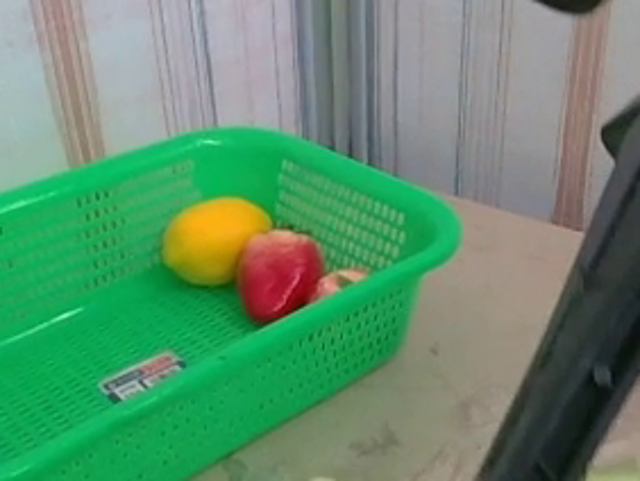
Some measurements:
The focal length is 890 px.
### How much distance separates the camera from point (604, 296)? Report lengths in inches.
4.5 in

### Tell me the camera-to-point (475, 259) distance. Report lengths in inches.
28.0 in

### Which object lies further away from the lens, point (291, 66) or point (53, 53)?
point (291, 66)

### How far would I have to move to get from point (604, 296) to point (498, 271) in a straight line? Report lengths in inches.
23.2 in

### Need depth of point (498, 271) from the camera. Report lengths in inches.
27.4 in

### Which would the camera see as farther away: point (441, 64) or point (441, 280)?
point (441, 64)

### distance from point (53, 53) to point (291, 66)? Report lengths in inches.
10.8 in

